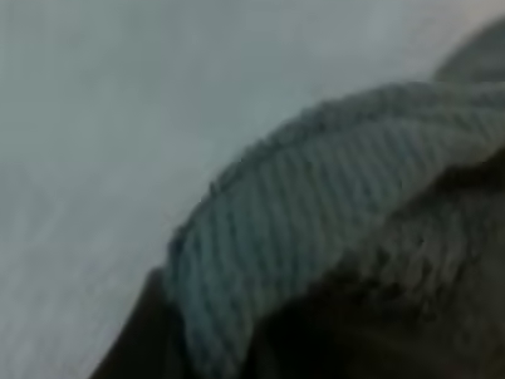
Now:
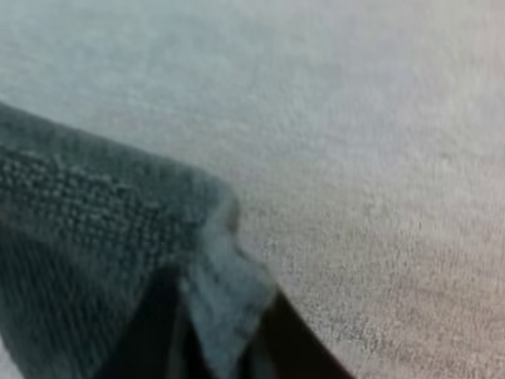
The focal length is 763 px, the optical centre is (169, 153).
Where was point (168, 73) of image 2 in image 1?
[45, 20]
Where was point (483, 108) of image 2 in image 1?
[444, 9]
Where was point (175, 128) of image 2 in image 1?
[64, 93]
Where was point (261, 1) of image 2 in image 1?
out of view
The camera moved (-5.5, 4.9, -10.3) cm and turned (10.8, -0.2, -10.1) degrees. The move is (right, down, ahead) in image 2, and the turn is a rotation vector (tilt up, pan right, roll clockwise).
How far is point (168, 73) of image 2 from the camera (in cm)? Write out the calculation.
Same point in image 1: (45, 20)
Lens distortion: small
With the camera's turn undone = (45, 20) rotated by (-10.8, 0.2, 10.1) degrees = (62, 145)
Parallax in x = 62 − 168 = -106 px
Pixels from centre = 62 − 169 = -107 px
Depth = (focal length × move right − pixels from centre × move ahead) ÷ parallax = (763 × (-5.5) − (-107) × (-10.3)) ÷ (-106) = (-4196.5 − 1102.1) ÷ (-106) = -5298.6 ÷ (-106) = 50.0 cm
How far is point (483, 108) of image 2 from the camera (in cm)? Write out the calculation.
Same point in image 1: (444, 9)
Lens distortion: small
With the camera's turn undone = (444, 9) rotated by (-10.8, 0.2, 10.1) degrees = (452, 204)
Parallax in y = 204 − 108 = 96 px
Pixels from centre = 204 − 153 = 51 px
Depth = (focal length × move down − pixels from centre × move ahead) ÷ parallax = (763 × 4.9 − 51 × (-10.3)) ÷ 96 = (3738.7 − (-525.3)) ÷ 96 = 4264 ÷ 96 = 44.4 cm
